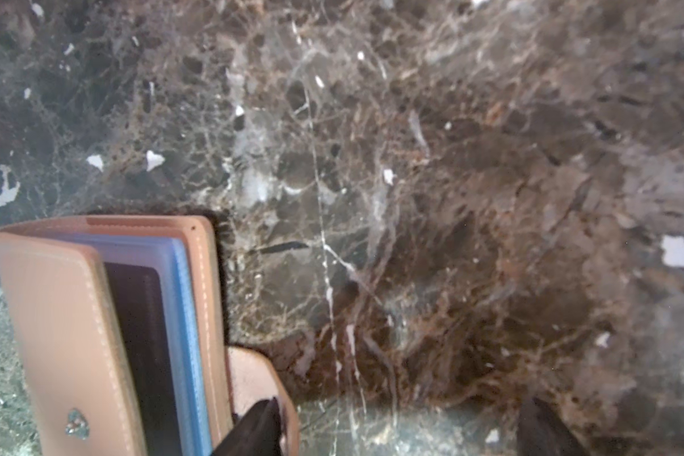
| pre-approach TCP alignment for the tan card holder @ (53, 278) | Left: 9.6 centimeters, up: 2.2 centimeters. |
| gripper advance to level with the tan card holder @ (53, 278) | 2.3 centimeters. |
